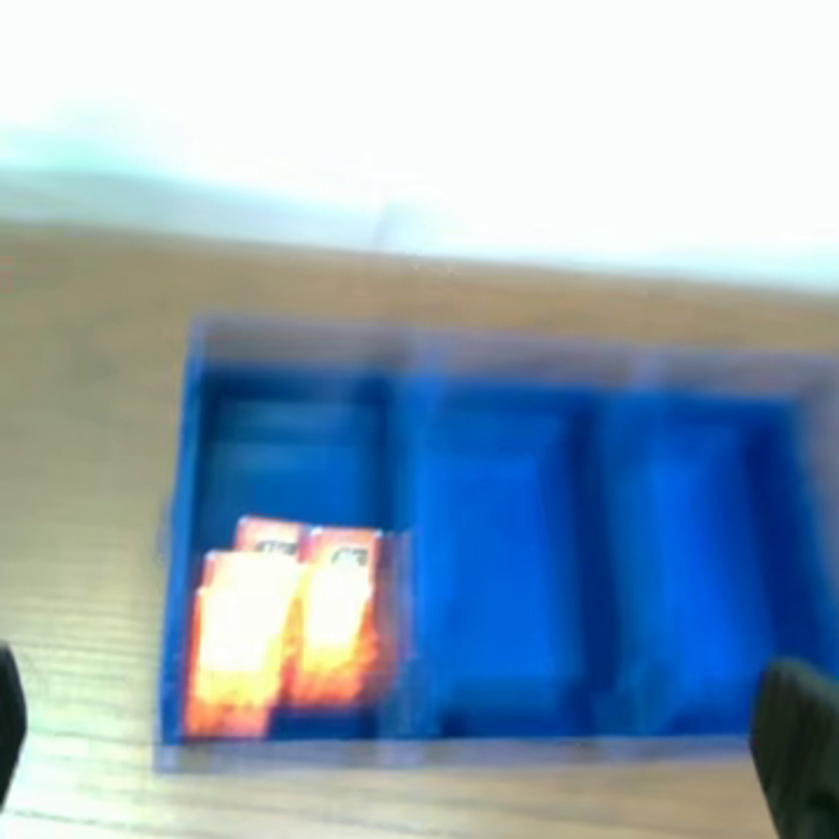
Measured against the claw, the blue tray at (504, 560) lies right.
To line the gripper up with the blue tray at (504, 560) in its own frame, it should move 5.7 cm to the right and 18.3 cm down.
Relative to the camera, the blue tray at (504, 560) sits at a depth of 42.0 cm.
